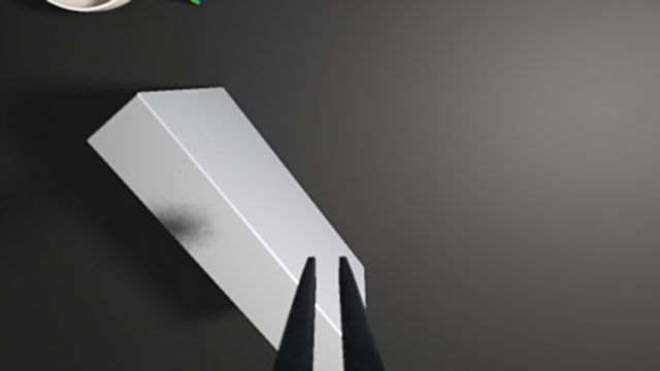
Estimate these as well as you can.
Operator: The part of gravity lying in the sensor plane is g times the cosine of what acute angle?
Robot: 72 deg
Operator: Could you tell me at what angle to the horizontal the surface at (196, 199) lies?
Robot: 0 deg
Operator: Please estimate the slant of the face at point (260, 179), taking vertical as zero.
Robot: 0 deg
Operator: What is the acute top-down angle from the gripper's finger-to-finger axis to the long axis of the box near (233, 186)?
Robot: 54 deg
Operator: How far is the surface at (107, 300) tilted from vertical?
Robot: 90 deg
